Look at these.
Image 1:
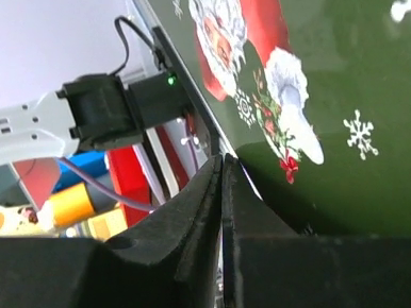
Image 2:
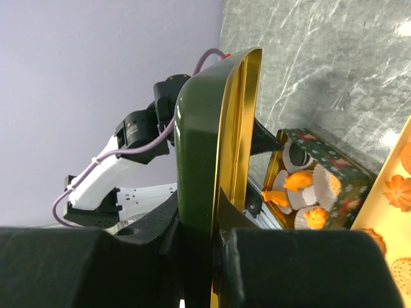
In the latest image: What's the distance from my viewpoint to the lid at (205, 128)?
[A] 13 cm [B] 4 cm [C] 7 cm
C
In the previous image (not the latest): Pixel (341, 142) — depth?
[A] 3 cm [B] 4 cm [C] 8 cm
C
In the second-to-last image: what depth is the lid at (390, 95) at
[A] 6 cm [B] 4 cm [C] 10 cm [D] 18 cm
A
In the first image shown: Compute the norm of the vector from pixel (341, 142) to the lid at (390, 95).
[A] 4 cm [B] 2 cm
B
